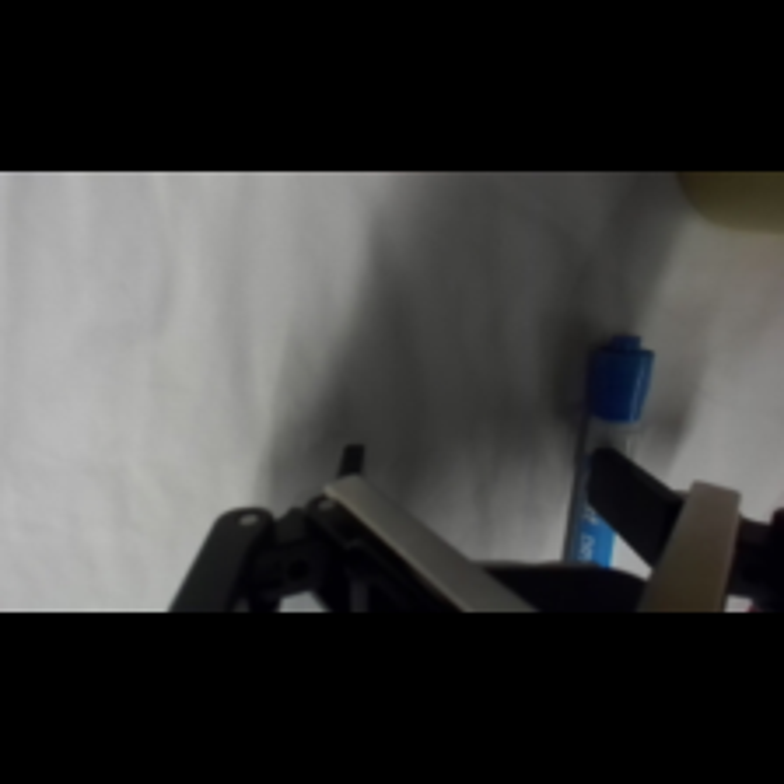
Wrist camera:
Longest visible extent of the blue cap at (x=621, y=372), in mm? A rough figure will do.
30
